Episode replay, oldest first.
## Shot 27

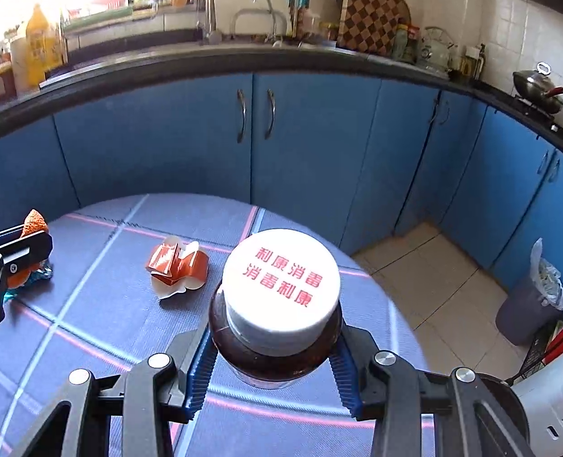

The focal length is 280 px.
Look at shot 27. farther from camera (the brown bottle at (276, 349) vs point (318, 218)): point (318, 218)
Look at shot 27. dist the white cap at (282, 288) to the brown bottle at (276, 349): 18 millimetres
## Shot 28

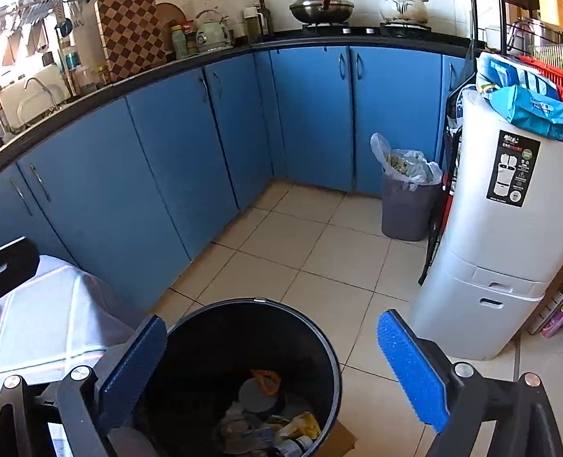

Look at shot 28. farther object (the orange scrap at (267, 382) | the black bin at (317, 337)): the orange scrap
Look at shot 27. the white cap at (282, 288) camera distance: 65 millimetres
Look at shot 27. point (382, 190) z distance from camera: 954 millimetres
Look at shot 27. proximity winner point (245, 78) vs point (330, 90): point (245, 78)
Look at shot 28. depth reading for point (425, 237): 1087 millimetres
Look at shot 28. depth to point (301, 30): 1376 millimetres
